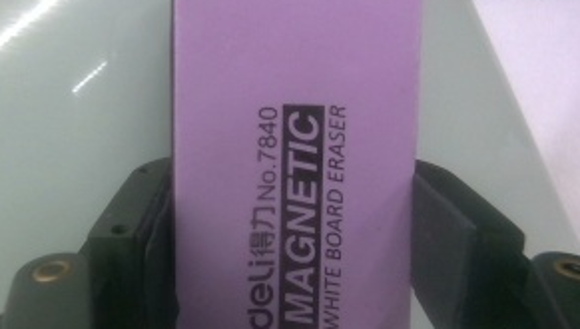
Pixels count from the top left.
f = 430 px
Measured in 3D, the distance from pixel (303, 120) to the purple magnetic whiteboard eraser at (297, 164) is 0.8 cm.
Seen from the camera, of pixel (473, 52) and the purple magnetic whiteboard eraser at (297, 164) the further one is pixel (473, 52).
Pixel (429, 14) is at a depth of 15.2 cm.
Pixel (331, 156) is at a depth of 8.1 cm.
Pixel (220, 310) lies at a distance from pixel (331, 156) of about 3.5 cm.
